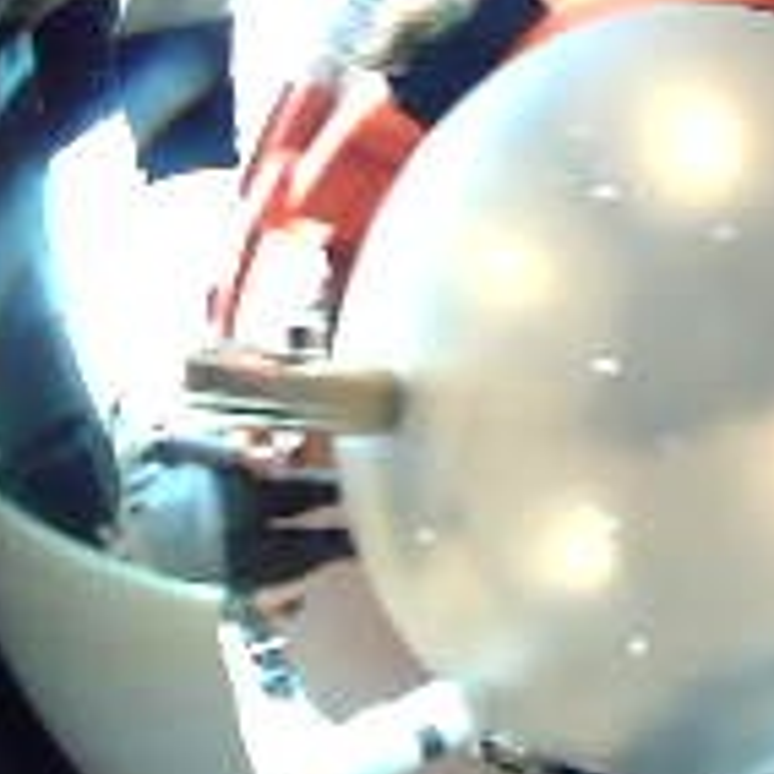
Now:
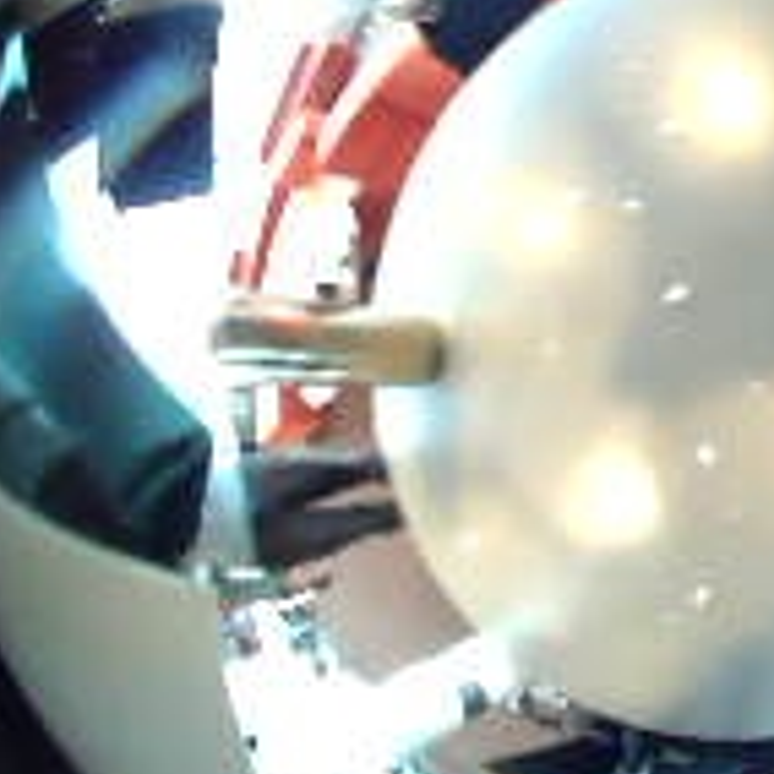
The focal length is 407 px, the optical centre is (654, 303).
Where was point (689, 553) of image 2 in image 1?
[643, 600]
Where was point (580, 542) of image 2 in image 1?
[536, 588]
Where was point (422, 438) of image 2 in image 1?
[380, 487]
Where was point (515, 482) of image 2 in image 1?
[472, 528]
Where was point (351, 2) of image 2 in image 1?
[332, 42]
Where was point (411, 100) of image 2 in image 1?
[380, 148]
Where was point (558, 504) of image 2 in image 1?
[513, 553]
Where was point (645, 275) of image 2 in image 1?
[591, 329]
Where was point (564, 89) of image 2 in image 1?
[519, 146]
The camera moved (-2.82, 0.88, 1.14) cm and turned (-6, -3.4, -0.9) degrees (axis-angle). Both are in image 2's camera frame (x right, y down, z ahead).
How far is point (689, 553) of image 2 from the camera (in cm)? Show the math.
Same point in image 1: (643, 600)
Lens distortion: too large to triangulate
Depth ≈ 31.4 cm
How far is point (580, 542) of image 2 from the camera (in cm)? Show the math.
Same point in image 1: (536, 588)
Lens distortion: too large to triangulate
Depth ≈ 36.8 cm
